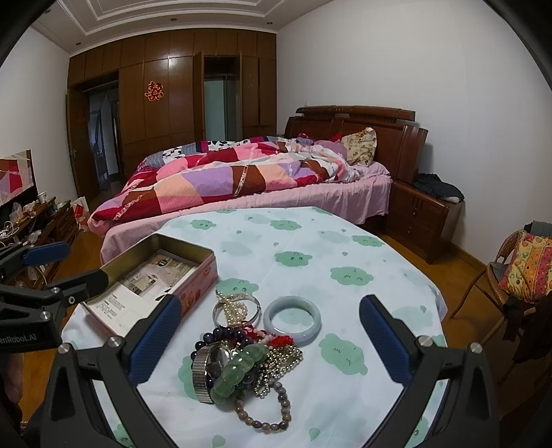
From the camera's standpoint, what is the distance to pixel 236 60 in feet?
8.831

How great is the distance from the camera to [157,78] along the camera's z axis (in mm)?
2295

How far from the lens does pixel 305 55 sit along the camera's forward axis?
238.4 centimetres

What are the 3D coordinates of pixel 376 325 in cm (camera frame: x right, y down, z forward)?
(4.8, 4.7, 8.3)

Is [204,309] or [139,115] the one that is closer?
[204,309]

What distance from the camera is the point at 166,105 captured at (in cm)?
258.6

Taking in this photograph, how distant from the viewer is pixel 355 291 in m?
0.296

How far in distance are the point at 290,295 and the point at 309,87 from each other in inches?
121.97

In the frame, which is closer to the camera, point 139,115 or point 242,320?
point 242,320

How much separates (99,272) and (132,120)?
3461 millimetres

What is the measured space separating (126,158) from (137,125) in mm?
548

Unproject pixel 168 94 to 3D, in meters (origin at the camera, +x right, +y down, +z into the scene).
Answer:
(-1.613, -2.028, 2.518)

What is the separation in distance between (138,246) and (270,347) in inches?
11.24

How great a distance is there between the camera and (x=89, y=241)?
1.527 m

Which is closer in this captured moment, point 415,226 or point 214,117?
point 415,226

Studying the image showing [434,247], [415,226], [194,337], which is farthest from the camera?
[415,226]

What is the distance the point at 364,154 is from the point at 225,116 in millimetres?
3140

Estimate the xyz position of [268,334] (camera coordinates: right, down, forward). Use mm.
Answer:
(-9, 133, 231)

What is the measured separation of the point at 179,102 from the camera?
8.773 ft

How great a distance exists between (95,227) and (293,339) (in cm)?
105.2

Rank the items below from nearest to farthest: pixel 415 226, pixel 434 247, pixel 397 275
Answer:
pixel 397 275, pixel 434 247, pixel 415 226

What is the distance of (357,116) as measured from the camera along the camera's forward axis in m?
1.887

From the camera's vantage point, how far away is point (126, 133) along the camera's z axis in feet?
7.985
